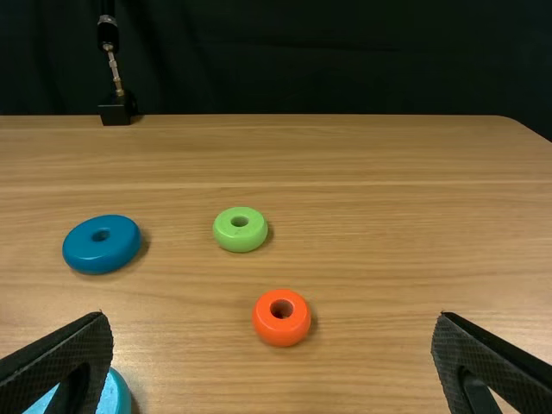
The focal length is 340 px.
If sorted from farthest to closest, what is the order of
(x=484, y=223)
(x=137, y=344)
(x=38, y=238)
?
(x=484, y=223)
(x=38, y=238)
(x=137, y=344)

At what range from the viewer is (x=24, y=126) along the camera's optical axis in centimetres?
55.3

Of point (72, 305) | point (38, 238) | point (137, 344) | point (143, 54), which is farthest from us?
point (143, 54)

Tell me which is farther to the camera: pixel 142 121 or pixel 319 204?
pixel 142 121

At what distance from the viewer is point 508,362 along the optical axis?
0.064 m

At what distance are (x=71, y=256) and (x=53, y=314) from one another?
1.95 inches

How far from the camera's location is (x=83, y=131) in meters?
0.536

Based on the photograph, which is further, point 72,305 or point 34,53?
point 34,53

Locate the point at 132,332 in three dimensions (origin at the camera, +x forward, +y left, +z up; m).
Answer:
(0.250, 0.104, -0.093)

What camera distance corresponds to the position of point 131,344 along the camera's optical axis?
0.795 feet

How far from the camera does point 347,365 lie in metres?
0.232

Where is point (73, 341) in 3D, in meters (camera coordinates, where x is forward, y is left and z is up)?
(0.079, 0.047, -0.032)

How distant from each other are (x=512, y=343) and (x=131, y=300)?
0.297m

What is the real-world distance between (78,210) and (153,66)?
0.421m

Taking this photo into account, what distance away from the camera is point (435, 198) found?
39.5 centimetres

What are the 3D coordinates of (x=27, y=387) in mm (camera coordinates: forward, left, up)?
(65, 48, -35)

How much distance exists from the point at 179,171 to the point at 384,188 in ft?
0.856

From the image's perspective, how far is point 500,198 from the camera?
15.62 inches

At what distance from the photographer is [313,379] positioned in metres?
0.224

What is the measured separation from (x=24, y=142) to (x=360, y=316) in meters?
0.538

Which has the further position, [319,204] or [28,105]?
[28,105]

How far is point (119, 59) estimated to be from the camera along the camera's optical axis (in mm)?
668

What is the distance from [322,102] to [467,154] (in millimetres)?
314
